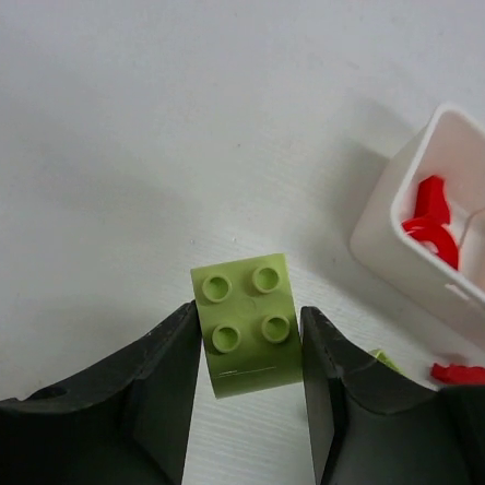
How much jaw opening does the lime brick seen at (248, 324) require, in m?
0.030
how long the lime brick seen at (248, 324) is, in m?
0.043
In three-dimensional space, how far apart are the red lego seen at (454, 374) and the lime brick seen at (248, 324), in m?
0.185
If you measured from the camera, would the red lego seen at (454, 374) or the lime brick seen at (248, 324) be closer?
lime brick
